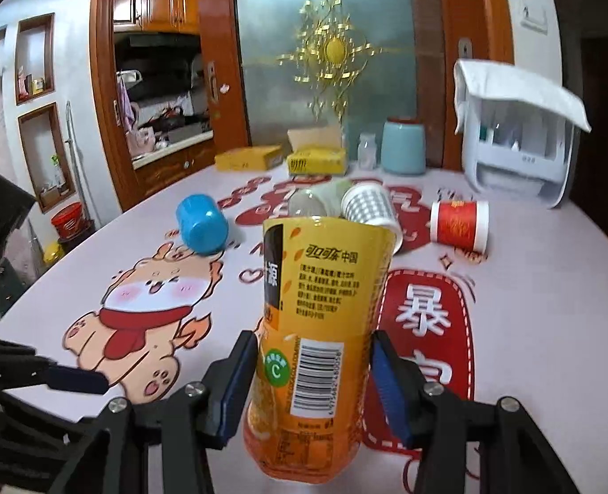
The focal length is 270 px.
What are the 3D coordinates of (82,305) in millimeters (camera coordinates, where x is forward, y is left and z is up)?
(284, 318, -76)

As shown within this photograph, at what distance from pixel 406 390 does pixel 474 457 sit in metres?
0.131

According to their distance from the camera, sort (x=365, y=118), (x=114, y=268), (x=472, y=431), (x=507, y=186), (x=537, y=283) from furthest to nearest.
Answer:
(x=365, y=118) > (x=507, y=186) > (x=114, y=268) > (x=537, y=283) > (x=472, y=431)

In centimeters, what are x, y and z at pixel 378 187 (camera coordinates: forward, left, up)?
(34.2, -9.6, 7.9)

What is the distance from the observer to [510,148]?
15.72 inches

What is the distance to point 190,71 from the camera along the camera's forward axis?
195.7 centimetres

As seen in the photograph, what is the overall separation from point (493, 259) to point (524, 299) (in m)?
0.082

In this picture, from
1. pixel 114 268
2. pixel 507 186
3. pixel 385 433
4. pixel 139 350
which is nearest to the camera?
pixel 385 433

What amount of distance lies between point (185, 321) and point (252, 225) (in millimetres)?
209

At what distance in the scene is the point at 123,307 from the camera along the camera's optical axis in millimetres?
279

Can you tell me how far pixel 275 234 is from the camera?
0.340 ft

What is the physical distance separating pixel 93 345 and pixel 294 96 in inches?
30.57

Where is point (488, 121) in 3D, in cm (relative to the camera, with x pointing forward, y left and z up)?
(41.7, -37.1, 26.5)

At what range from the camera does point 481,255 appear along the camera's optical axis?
1.006 feet

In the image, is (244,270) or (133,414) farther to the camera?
(244,270)

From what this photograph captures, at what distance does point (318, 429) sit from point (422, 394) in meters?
0.049

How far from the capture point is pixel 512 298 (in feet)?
0.770

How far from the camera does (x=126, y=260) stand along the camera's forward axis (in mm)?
377

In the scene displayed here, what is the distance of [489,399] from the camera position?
0.489 ft

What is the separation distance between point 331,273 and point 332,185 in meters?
0.303

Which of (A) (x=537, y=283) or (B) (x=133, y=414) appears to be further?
(A) (x=537, y=283)

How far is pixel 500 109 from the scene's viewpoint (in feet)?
1.273

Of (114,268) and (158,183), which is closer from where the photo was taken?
(114,268)
